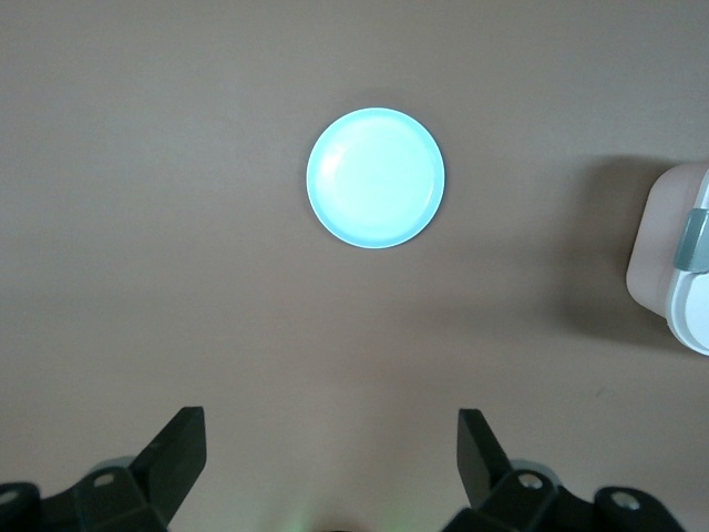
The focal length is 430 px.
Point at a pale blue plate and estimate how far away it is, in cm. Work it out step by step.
Position in the image: (376, 177)
Edges: (375, 108), (375, 247)
Span in pixels = 247 − 108 = 139 px
Actual span ≈ 18.5 cm
Distance from the camera = focal length × actual span ÷ span in pixels = 430 × 18.5 ÷ 139 = 57.2 cm
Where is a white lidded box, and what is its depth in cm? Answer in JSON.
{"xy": [677, 255], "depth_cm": 45.0}
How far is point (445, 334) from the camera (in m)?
0.628
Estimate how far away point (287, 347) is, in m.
0.645
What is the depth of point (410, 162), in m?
0.577
